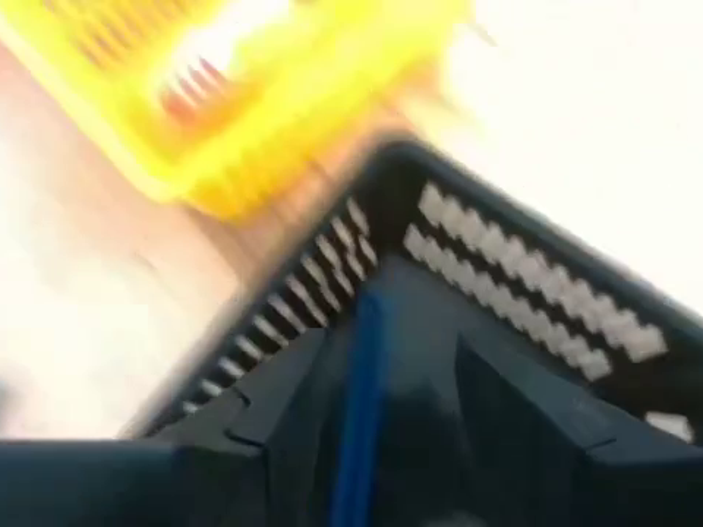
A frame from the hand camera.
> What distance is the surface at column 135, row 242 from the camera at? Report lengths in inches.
I'd say 7.2in.
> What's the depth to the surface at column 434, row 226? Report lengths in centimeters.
Looks like 14.6cm.
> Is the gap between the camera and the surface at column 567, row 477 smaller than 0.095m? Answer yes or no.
Yes
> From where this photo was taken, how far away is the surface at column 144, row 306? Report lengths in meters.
Approximately 0.176m.
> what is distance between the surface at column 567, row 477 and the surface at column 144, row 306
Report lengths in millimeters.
Approximately 155mm.
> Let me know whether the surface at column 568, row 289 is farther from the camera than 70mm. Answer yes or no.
Yes
